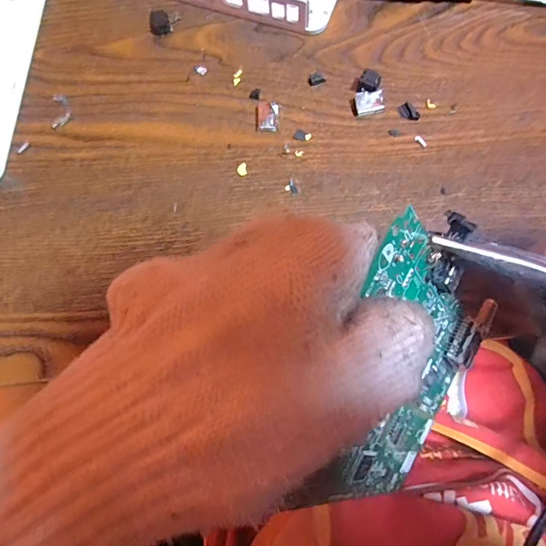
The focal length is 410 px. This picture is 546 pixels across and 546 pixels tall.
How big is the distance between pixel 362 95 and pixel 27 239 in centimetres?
24.9

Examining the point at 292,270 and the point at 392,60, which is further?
the point at 392,60

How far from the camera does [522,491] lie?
1.021ft

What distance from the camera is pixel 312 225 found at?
11.0 centimetres

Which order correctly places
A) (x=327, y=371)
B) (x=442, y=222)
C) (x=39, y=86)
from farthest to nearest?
(x=39, y=86)
(x=442, y=222)
(x=327, y=371)

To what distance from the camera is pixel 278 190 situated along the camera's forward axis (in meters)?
0.280

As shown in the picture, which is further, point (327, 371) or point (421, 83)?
point (421, 83)

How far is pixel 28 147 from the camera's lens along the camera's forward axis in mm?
292

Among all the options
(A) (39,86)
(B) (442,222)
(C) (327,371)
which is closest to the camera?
(C) (327,371)

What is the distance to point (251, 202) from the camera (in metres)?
0.278

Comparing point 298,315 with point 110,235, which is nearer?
point 298,315

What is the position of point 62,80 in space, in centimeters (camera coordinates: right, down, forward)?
(-15.5, -14.2, 30.3)

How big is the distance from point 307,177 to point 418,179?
75mm

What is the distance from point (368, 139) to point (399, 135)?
0.021 meters

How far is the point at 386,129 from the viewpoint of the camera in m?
0.287

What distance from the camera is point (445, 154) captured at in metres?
0.280

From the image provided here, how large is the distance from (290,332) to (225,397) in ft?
0.066

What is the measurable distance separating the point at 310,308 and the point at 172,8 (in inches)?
12.12

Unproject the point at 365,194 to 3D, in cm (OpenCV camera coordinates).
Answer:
(6.2, -5.3, 27.6)

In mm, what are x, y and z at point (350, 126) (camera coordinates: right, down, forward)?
(54, -103, 289)

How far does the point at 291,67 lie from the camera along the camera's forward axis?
299 millimetres

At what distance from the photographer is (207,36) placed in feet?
1.008

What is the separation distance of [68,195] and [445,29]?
29.8 centimetres
